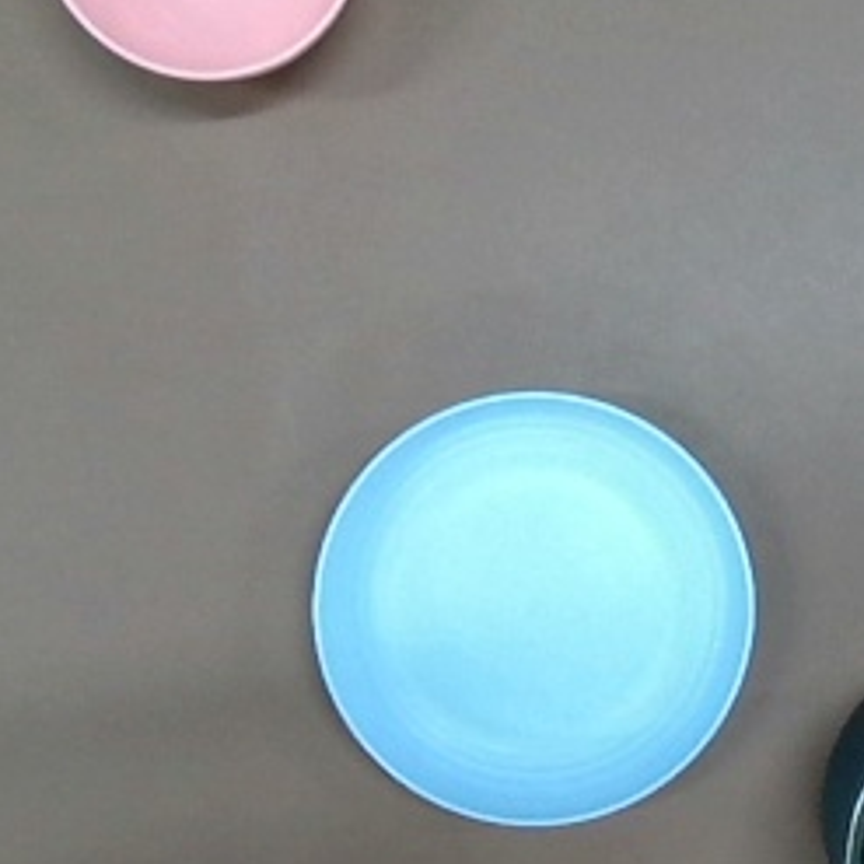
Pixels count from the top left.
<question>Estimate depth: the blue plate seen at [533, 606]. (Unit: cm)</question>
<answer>The depth is 63.7 centimeters.</answer>
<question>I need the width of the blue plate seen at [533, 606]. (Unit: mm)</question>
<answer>Something like 203 millimeters.</answer>
